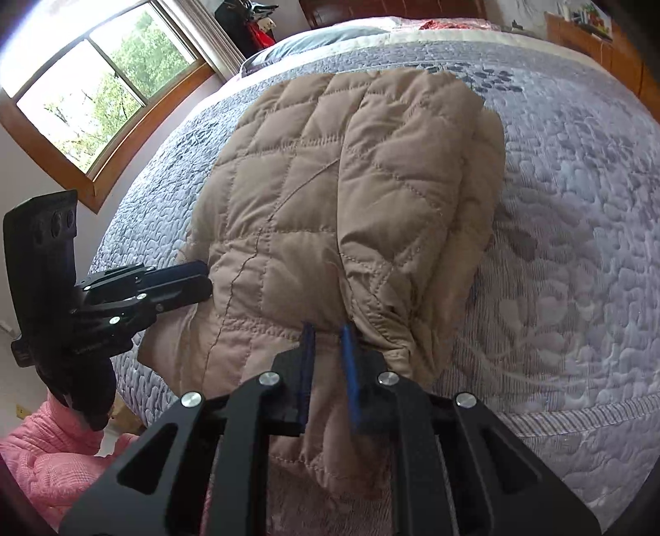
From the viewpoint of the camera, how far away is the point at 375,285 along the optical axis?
0.11m

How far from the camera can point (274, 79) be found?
50.1cm

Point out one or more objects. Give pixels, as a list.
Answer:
- window (95,95)
- bedspread (577,247)

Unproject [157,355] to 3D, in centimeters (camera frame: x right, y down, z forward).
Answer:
(-13.4, 6.6, 15.5)

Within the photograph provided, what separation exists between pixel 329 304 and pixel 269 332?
0.04m

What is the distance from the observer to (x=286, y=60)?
609mm

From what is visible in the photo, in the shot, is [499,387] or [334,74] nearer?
[499,387]

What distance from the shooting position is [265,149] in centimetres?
17.2

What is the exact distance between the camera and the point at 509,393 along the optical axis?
0.11 meters

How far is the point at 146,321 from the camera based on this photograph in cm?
12.6

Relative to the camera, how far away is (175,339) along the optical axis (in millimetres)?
151

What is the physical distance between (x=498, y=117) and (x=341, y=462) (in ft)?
0.75

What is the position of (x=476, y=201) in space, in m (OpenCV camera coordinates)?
(0.083, -0.039, 0.122)

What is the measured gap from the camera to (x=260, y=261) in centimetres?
14.1

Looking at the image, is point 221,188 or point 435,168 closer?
point 435,168

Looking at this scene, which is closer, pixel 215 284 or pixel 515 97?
pixel 215 284

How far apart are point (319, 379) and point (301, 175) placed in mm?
117

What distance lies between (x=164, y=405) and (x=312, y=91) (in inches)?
13.46
